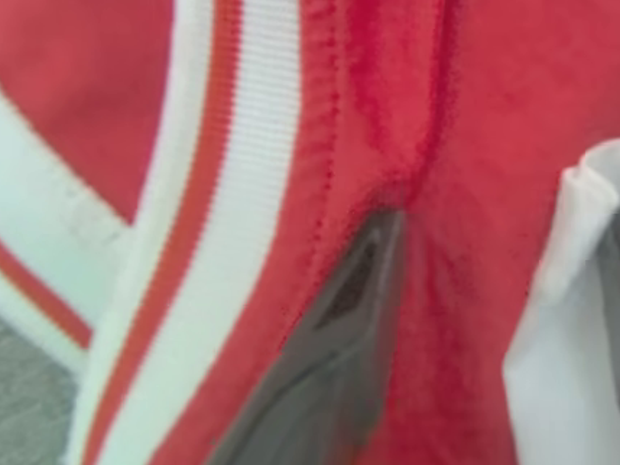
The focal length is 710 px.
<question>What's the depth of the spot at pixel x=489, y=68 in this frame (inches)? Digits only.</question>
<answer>4</answer>
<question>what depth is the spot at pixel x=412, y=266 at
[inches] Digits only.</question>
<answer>4</answer>
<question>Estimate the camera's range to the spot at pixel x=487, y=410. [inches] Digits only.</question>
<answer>4</answer>
